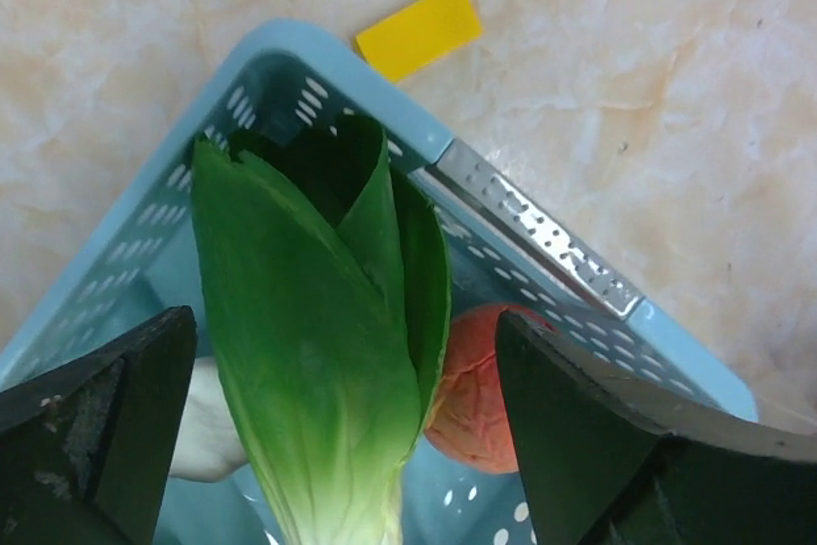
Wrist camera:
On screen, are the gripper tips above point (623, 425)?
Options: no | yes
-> yes
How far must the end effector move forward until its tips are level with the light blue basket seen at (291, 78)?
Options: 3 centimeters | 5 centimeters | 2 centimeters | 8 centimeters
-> 8 centimeters
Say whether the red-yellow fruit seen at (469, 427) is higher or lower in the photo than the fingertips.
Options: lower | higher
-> lower
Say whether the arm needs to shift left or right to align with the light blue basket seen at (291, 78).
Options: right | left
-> left
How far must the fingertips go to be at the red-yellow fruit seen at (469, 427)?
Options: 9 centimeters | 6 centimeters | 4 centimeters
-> 9 centimeters
